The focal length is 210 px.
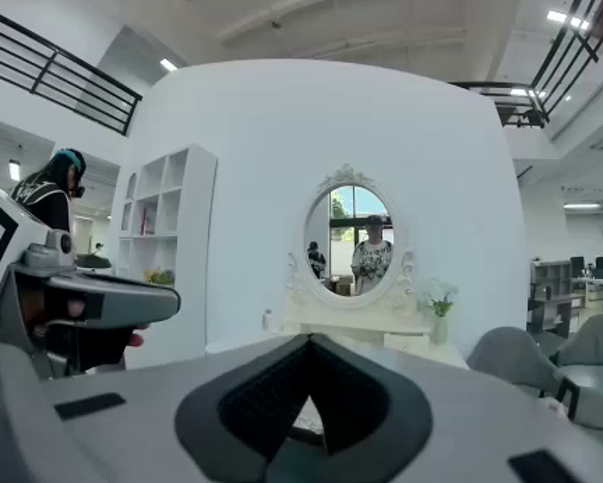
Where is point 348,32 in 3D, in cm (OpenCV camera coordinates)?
(94.6, -432.5, 316.0)

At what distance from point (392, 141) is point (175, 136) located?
1977 millimetres

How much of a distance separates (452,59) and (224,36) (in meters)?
4.959

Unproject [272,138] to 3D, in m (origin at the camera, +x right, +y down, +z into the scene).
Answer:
(-0.192, -0.671, 1.285)

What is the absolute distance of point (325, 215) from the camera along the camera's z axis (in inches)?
43.36

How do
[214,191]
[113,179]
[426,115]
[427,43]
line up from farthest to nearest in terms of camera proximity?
[427,43] > [113,179] > [214,191] > [426,115]

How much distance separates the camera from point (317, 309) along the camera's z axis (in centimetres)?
103.9

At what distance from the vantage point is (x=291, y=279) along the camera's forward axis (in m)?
1.100

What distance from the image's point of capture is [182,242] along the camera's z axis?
1.247 m

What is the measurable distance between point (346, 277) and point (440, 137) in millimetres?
881

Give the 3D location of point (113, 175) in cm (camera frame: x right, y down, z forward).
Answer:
(-262.3, -87.6, 230.4)

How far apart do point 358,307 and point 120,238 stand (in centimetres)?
201.6

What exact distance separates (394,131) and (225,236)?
47.51 inches

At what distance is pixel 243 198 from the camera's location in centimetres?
132.8

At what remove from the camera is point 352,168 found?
102.8cm

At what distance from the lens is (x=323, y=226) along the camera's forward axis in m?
1.102

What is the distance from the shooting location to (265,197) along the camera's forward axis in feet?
4.127

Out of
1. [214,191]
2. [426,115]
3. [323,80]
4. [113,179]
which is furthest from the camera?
[113,179]

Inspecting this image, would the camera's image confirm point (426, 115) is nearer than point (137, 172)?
Yes

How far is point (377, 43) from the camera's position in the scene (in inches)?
124.48

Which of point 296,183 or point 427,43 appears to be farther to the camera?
point 427,43

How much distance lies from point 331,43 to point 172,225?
4.961 m

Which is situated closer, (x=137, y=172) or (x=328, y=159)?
(x=328, y=159)
